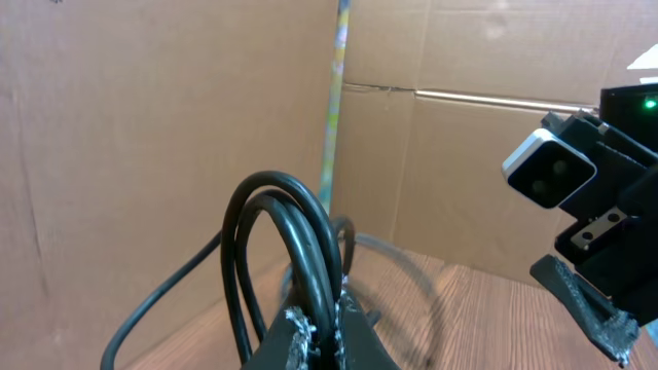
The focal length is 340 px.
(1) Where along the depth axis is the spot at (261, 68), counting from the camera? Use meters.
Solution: Approx. 0.643 meters
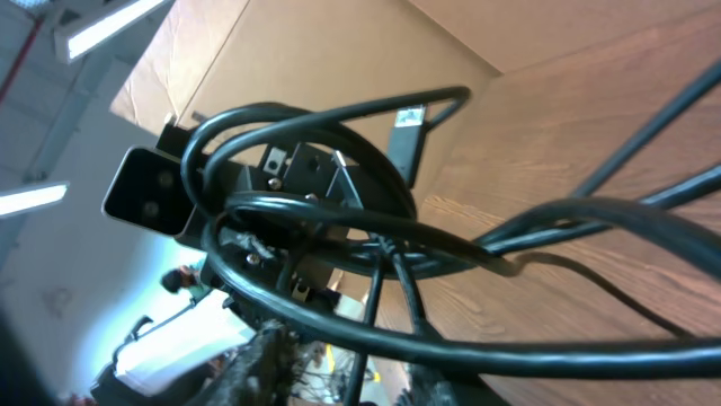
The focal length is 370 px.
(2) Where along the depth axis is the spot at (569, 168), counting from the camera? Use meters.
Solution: Approx. 0.598 meters
